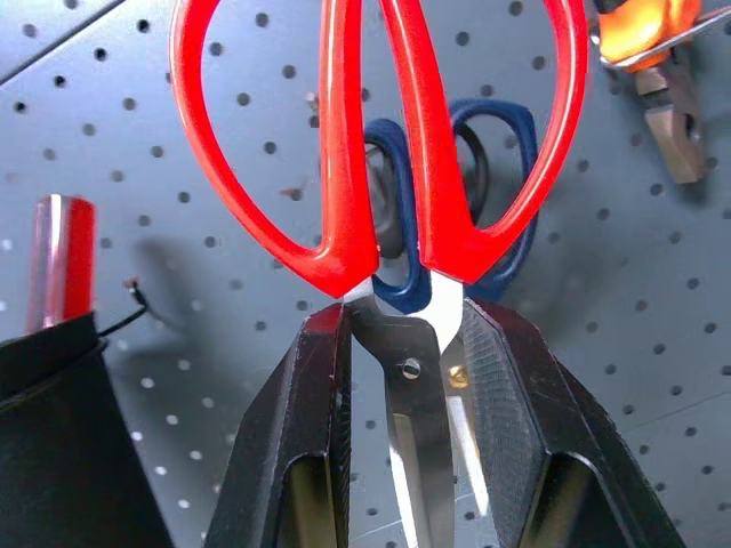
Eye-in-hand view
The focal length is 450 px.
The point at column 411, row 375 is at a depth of 10 cm.
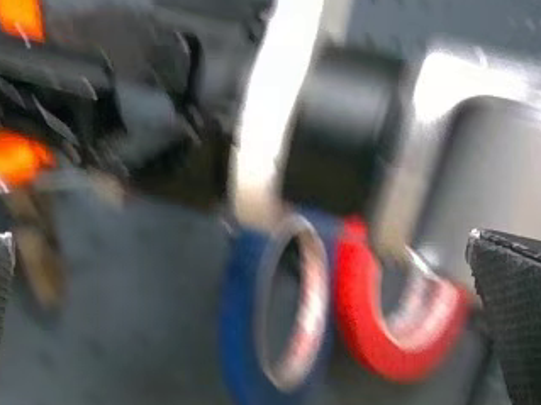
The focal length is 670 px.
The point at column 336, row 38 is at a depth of 18 cm.
